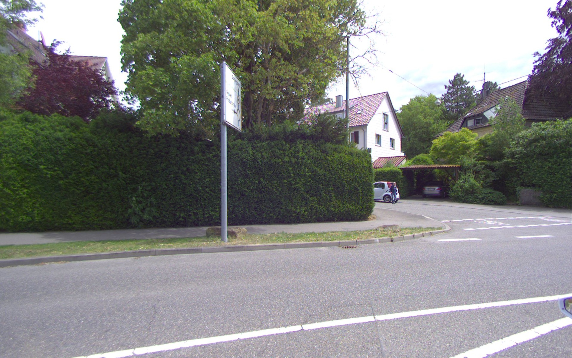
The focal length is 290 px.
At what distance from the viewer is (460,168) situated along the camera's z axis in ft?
76.8

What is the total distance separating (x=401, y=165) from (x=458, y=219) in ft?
41.0

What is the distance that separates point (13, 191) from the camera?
943 cm

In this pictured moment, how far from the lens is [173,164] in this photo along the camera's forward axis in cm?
1065

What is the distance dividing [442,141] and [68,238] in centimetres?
2721

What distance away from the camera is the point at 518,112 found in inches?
939

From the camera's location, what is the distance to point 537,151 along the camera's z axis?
20.2 meters

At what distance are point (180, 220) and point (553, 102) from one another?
32.1m

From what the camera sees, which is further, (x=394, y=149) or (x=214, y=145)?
(x=394, y=149)

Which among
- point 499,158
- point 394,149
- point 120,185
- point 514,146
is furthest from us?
point 394,149

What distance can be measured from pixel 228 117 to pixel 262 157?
3755mm

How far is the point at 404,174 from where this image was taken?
1027 inches

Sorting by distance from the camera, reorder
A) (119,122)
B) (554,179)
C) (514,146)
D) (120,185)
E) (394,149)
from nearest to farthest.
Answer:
(120,185)
(119,122)
(554,179)
(514,146)
(394,149)

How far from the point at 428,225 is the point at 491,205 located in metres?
11.8

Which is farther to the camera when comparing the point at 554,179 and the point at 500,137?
the point at 500,137

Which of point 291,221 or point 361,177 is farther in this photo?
point 361,177

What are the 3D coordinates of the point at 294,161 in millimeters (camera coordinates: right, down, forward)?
(263, -773, 11800)

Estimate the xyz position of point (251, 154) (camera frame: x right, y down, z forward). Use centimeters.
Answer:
(-145, -100, 1148)

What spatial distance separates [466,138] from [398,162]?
686 cm

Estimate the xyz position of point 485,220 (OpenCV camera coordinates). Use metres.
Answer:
(8.61, 1.64, 12.82)

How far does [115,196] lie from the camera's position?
399 inches

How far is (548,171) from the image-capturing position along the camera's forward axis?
1914 cm

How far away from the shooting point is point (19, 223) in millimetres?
9443
